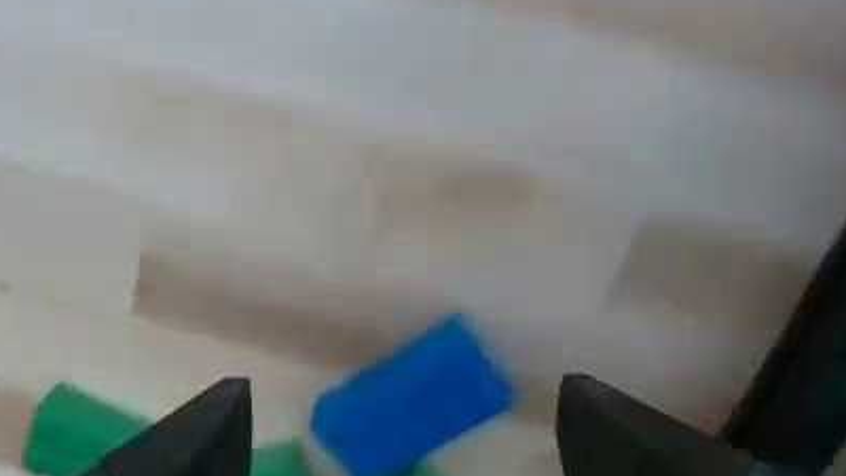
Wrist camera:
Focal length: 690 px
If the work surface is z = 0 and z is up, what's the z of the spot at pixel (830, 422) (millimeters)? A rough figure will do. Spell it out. Nineteen millimetres
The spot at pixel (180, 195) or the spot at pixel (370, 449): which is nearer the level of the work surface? The spot at pixel (180, 195)
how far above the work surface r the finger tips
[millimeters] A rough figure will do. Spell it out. One hundred twenty-four millimetres
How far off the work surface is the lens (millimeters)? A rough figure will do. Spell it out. Two hundred eighteen millimetres
